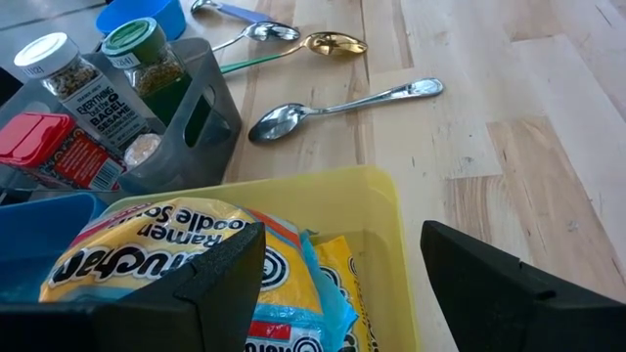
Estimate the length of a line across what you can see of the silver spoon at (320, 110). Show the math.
Physical span: about 17.4 cm
Edge pixels: (250, 130), (435, 79)
Span in the image = sqrt((435 - 250)^2 + (130 - 79)^2) = 192 px
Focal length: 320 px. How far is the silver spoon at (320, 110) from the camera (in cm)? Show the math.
Distance from the camera = focal length * physical span / span in the image = 320 * 17.4 / 192 = 29.0 cm
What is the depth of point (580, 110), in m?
0.235
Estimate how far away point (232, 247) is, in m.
0.083
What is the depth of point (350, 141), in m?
0.271
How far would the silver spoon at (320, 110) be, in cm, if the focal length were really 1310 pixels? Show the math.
Distance from the camera = focal length * physical span / span in the image = 1310 * 17.4 / 192 = 118.7 cm
